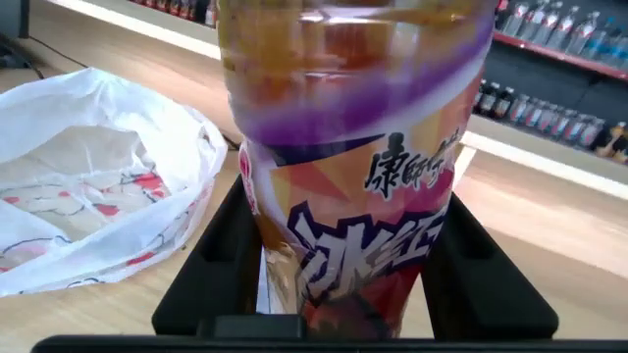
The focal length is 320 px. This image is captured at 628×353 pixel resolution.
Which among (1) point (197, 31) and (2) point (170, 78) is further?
(2) point (170, 78)

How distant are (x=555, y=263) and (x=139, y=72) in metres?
0.848

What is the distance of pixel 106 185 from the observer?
0.411 m

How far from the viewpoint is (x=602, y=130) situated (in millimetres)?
1563

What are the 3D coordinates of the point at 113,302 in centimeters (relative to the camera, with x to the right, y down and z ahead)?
(-17.4, 10.9, 28.1)

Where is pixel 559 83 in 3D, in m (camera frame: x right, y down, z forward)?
(1.219, -0.463, 1.560)

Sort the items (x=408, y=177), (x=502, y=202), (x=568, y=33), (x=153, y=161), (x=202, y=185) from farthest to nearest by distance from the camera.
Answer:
(x=568, y=33), (x=502, y=202), (x=153, y=161), (x=202, y=185), (x=408, y=177)

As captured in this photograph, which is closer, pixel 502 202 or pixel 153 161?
pixel 153 161

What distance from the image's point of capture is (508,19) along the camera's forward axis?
4.895 feet

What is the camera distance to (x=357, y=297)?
87 mm

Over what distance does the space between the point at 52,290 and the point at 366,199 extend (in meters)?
0.321

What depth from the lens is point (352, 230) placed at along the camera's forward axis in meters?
0.075

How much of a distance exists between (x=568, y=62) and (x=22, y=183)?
198.3cm

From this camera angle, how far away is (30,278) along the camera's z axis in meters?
0.256

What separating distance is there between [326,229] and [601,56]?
1.919 meters

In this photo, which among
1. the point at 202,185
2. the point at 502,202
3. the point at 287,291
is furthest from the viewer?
the point at 502,202

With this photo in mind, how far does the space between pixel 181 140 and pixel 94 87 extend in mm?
125

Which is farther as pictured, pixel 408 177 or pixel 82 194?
pixel 82 194

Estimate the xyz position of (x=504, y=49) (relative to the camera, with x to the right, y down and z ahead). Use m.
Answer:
(0.956, -0.636, 1.572)

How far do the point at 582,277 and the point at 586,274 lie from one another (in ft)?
0.070

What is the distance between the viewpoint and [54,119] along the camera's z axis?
418mm

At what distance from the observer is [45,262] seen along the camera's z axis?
0.265 metres

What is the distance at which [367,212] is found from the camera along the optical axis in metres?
0.072
